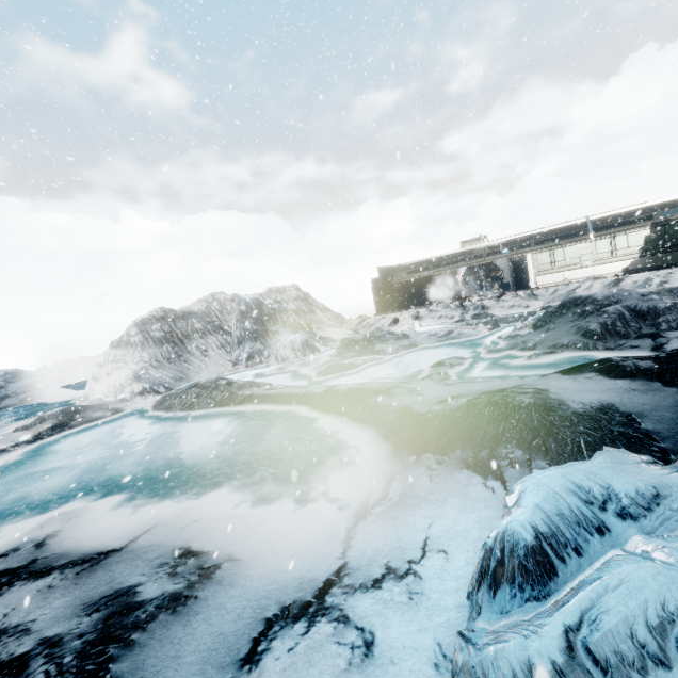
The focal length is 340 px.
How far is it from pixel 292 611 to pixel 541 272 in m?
29.0

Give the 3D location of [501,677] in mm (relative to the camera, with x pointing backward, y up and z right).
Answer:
(-2157, -2143, 1028)

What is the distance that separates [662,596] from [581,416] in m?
3.56

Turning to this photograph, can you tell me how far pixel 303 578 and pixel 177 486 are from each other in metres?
4.75

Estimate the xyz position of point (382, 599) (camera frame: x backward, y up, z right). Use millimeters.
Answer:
(-3299, -2524, 417)

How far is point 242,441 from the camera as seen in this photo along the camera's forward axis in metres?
9.60

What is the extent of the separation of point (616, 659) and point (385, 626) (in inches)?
65.7

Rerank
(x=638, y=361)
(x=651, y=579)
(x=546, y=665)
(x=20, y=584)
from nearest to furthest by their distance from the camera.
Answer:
(x=546, y=665) < (x=651, y=579) < (x=20, y=584) < (x=638, y=361)

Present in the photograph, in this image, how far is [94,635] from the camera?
3.34 metres

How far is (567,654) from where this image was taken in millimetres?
2192

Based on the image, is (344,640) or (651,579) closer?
(651,579)

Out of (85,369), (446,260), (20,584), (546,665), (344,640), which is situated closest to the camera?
(546,665)

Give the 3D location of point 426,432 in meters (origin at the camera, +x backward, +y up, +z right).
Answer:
(-6.60, -1.81, 1.70)

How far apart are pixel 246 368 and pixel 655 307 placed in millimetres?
19557

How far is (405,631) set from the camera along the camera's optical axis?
2916 mm

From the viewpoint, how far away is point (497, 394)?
6593 mm

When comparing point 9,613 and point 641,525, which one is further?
point 9,613

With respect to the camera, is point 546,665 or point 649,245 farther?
point 649,245

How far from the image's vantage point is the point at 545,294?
24.8 meters

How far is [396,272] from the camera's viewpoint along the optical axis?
1383 inches

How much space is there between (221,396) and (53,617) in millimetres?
10012

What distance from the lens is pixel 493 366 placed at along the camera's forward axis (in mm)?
11680

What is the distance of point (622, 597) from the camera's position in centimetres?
236
